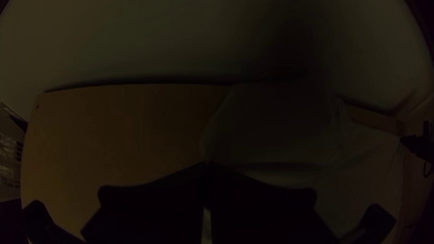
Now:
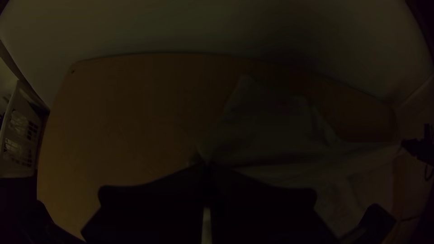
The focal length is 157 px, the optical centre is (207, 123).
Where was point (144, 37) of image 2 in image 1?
[107, 59]
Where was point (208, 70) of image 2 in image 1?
[203, 113]
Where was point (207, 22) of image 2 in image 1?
[199, 30]
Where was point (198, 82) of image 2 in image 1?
[186, 138]
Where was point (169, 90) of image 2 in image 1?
[143, 151]
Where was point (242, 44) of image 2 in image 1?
[256, 64]
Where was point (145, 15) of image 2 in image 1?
[100, 28]
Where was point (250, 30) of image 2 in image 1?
[270, 42]
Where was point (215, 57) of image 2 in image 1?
[214, 86]
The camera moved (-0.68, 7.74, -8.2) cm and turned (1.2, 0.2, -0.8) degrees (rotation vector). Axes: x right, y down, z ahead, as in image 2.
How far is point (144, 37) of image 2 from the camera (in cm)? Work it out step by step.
Match in image 1: (107, 59)
Lens distortion: too large to triangulate
Depth by eye ≈ 22.7 cm
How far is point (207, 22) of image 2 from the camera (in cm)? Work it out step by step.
Match in image 1: (199, 30)
Lens distortion: too large to triangulate
Depth by eye ≈ 21.0 cm
